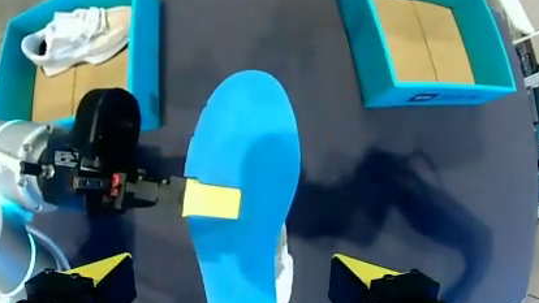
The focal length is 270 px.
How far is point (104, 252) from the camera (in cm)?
52.0
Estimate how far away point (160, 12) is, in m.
0.543
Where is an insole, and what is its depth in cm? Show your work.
Position in the image: (241, 165)
Edges: (184, 205), (285, 219)
Size in pixels = sqrt((285 - 184)^2 + (219 - 205)^2) = 102 px
Real size ≈ 7.3 cm
Depth = focal length * real size / size in pixels = 270 * 7.3 / 102 = 19.3 cm
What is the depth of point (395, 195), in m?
0.483
